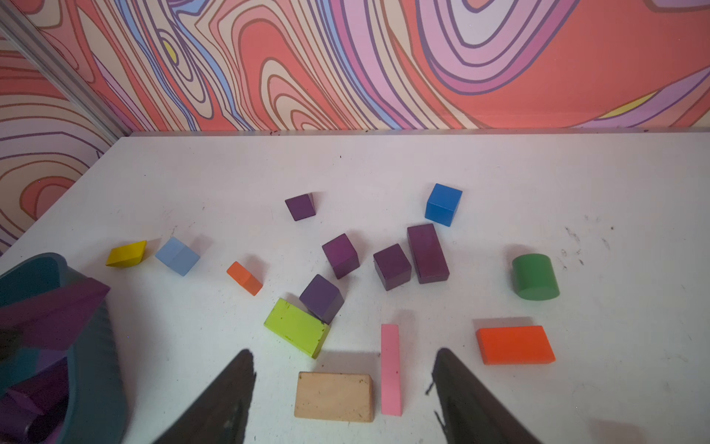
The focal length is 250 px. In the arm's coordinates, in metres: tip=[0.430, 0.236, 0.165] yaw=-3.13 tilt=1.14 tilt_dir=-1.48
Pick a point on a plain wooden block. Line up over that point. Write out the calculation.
Plain wooden block: pixel (334, 396)
Where the gripper would land: (370, 399)
Offset right in the image: about -0.029 m
Offset up in the image: about 0.001 m
Image right, in the arm's axes = (cos(yaw), sin(yaw)) = (cos(-3.13), sin(-3.13)) = (-1.000, -0.012)
Image up, in the arm's axes = (-sin(yaw), cos(yaw)) = (0.012, -1.000)
Move = offset right * image right + offset up * image up = -0.029 * (-1.000, -0.012) + 0.001 * (0.012, -1.000) = (0.029, -0.001) m
Target = tip + move = (0.430, 0.236) + (0.029, -0.001) = (0.459, 0.235) m
Distance to move = sqrt(0.029^2 + (-0.001)^2) = 0.029 m
Lined up already (within 0.02 m)? 0.029 >= 0.02, so no
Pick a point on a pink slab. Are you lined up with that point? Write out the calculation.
Pink slab: pixel (390, 369)
Where the gripper would land: (370, 399)
Offset right in the image: about 0.017 m
Offset up in the image: about 0.019 m
Image right, in the arm's axes = (cos(yaw), sin(yaw)) = (cos(-3.13), sin(-3.13)) = (-1.000, -0.012)
Image up, in the arm's axes = (-sin(yaw), cos(yaw)) = (0.012, -1.000)
Move = offset right * image right + offset up * image up = 0.017 * (-1.000, -0.012) + 0.019 * (0.012, -1.000) = (-0.017, -0.019) m
Target = tip + move = (0.430, 0.236) + (-0.017, -0.019) = (0.413, 0.217) m
Distance to move = sqrt((-0.017)^2 + (-0.019)^2) = 0.025 m
Lined up (within 0.02 m)? 0.025 >= 0.02, so no
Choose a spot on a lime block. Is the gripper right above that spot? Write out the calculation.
Lime block: pixel (296, 327)
Where the gripper would land: (370, 399)
Offset right in the image: about -0.071 m
Offset up in the image: about 0.057 m
Image right, in the arm's axes = (cos(yaw), sin(yaw)) = (cos(-3.13), sin(-3.13)) = (-1.000, -0.012)
Image up, in the arm's axes = (-sin(yaw), cos(yaw)) = (0.012, -1.000)
Move = offset right * image right + offset up * image up = -0.071 * (-1.000, -0.012) + 0.057 * (0.012, -1.000) = (0.072, -0.056) m
Target = tip + move = (0.430, 0.236) + (0.072, -0.056) = (0.502, 0.180) m
Distance to move = sqrt(0.072^2 + (-0.056)^2) = 0.091 m
Lined up (within 0.02 m)? 0.091 >= 0.02, so no
